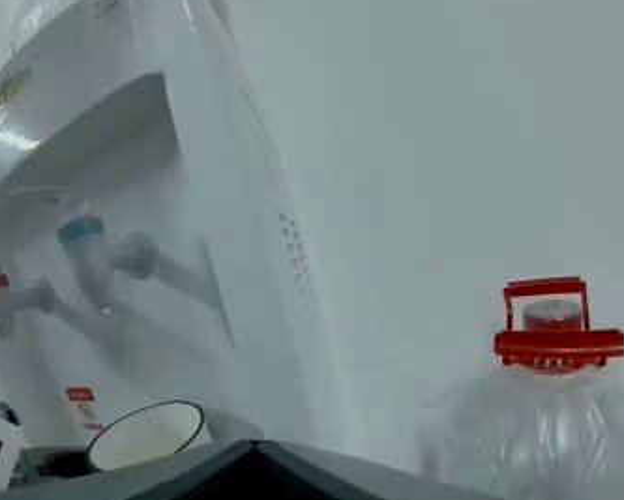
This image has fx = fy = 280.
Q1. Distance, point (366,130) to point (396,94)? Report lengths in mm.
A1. Just about 71 mm.

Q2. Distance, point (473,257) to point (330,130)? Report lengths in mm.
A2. Just about 261 mm.

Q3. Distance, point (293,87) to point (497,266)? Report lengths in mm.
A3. Just about 381 mm.

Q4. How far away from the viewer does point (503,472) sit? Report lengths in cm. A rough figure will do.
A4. The camera is 21 cm from point (503,472).

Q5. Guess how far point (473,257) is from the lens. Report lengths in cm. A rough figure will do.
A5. 38 cm from the camera.

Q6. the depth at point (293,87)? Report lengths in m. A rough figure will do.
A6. The depth is 0.39 m.

